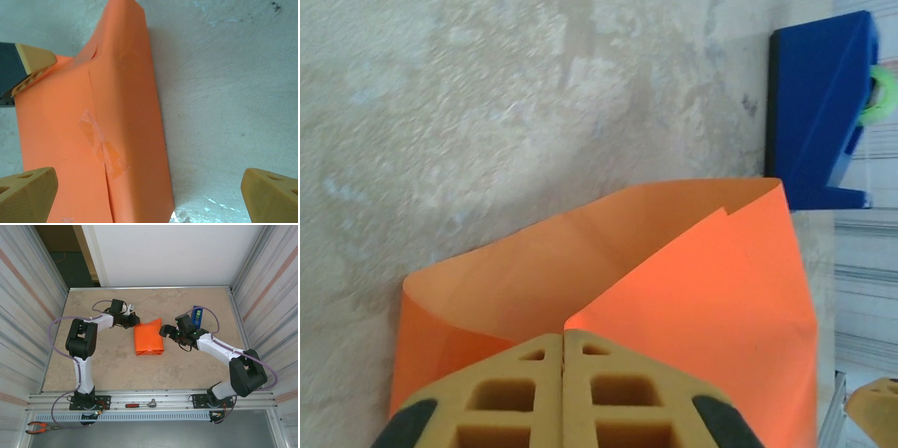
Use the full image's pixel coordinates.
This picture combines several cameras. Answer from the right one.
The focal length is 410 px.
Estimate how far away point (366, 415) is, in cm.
10.8
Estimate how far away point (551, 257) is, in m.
0.13
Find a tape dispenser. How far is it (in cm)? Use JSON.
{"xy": [819, 109], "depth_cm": 31.1}
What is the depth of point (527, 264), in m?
0.12
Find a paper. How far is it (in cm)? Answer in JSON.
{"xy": [678, 277], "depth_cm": 13.0}
